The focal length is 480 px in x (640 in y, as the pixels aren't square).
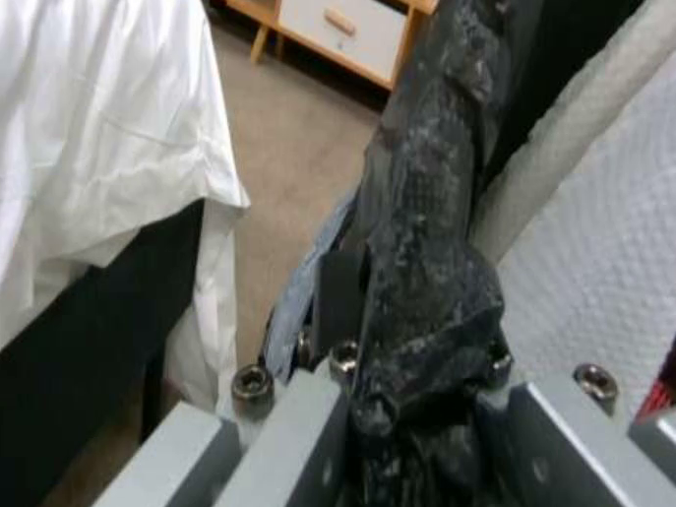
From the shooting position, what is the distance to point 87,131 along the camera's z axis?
346 millimetres

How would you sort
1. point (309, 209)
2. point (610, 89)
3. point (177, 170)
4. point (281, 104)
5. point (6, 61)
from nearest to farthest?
1. point (610, 89)
2. point (6, 61)
3. point (177, 170)
4. point (309, 209)
5. point (281, 104)

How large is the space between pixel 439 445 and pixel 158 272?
0.48 metres

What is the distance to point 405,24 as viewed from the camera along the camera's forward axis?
63.58 inches

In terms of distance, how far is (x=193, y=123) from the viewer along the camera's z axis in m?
0.45

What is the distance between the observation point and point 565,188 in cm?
13.0

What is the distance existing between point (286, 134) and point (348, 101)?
1.457ft

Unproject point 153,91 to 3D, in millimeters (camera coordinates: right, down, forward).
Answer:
(-154, -102, 401)

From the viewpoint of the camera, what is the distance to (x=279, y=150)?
1447mm

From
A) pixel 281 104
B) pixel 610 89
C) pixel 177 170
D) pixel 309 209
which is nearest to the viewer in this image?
pixel 610 89

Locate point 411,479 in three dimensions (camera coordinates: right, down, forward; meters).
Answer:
(0.014, 0.031, 0.087)

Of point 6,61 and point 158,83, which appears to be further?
point 158,83

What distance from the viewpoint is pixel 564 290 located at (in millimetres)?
130

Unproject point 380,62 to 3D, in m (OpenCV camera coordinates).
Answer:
(0.151, -0.505, 1.677)

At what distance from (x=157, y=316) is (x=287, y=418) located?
1.703 ft

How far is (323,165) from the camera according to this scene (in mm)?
1462

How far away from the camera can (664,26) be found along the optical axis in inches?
4.30

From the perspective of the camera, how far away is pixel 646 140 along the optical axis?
11.9cm

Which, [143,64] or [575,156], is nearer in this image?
[575,156]

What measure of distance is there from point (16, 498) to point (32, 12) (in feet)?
0.97

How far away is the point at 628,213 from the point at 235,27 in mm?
2103

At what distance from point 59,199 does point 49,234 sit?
0.02 meters

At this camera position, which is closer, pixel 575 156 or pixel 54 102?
pixel 575 156
